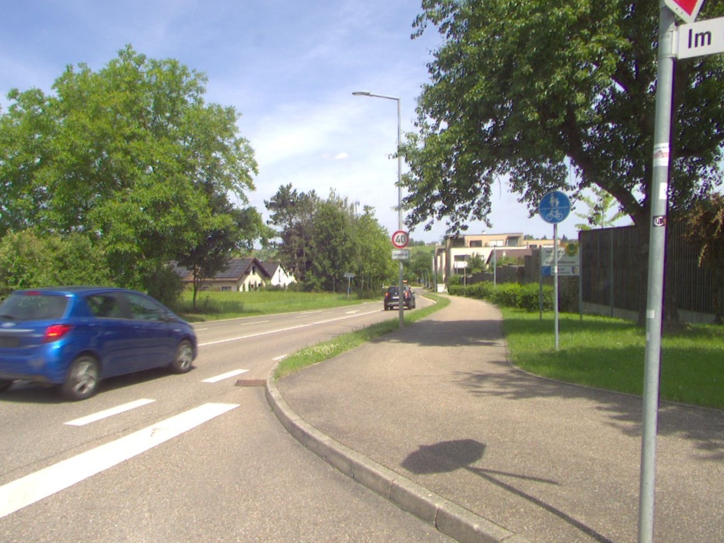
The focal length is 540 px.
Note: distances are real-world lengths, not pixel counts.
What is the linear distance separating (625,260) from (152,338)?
18.9m

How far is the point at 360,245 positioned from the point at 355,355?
6202 cm

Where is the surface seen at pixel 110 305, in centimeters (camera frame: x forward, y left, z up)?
(760, 368, -48)

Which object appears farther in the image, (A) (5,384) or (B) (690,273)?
(B) (690,273)

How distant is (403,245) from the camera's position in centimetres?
1844

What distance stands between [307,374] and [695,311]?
14425 mm

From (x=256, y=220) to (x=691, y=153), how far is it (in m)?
20.8

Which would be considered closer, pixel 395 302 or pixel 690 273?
pixel 690 273

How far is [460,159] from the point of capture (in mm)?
11772

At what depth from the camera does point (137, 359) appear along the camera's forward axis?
26.3ft

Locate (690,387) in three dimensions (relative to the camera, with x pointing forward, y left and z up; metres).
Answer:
(6.27, -3.55, -1.23)

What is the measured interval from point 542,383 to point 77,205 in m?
22.1

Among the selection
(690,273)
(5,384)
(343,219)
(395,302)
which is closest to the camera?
(5,384)

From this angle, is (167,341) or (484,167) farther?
(484,167)

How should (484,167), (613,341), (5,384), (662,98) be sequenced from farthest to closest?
(484,167) > (613,341) > (5,384) > (662,98)

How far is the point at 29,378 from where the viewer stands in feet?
20.0

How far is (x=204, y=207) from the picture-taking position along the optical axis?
22.4 meters

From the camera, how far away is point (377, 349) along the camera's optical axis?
12046mm

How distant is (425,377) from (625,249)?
54.3ft

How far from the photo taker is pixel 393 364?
31.3ft

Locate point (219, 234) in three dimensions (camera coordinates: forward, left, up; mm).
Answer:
(26674, 7190, 1765)

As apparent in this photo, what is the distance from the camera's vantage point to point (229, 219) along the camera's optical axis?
25.6m

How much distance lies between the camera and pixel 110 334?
7.40 m
